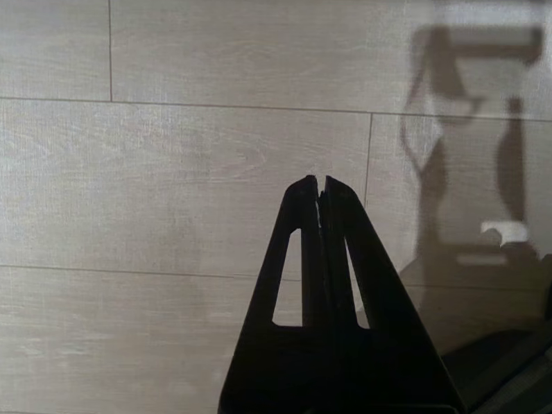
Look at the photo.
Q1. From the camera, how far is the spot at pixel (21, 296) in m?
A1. Around 0.549 m.

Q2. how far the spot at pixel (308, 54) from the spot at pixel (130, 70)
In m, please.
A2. Around 0.196 m.

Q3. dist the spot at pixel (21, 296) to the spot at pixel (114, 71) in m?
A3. Around 0.296 m.

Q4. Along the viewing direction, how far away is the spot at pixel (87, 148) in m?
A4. Around 0.512 m.

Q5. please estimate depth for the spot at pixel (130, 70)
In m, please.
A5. Around 0.494 m.

